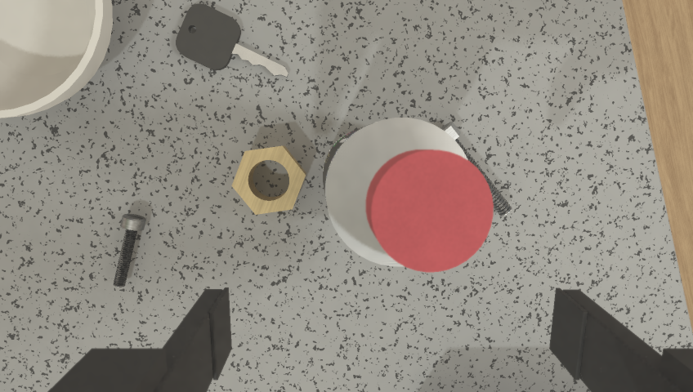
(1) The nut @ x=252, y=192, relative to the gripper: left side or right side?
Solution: Left.
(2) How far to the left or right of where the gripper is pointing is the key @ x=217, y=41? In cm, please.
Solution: 8.0 cm to the left.
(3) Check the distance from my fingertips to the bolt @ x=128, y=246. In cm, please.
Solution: 15.3 cm.
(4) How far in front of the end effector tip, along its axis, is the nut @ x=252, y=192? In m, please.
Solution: 0.083 m.
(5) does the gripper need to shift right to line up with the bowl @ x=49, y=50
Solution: No.
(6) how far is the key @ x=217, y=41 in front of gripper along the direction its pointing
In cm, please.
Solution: 10.2 cm.
